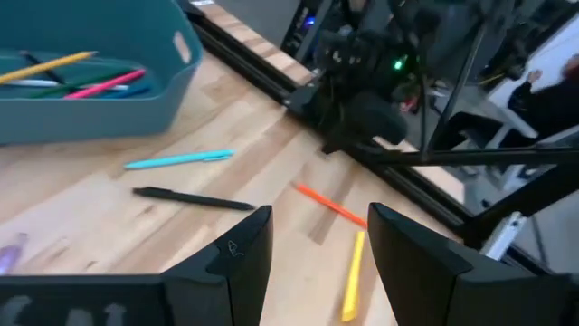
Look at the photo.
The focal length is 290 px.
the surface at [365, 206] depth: 48.5 cm
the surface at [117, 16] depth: 40.3 cm
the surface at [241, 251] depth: 6.8 cm
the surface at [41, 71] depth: 36.7 cm
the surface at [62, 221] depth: 28.0 cm
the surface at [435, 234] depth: 7.6 cm
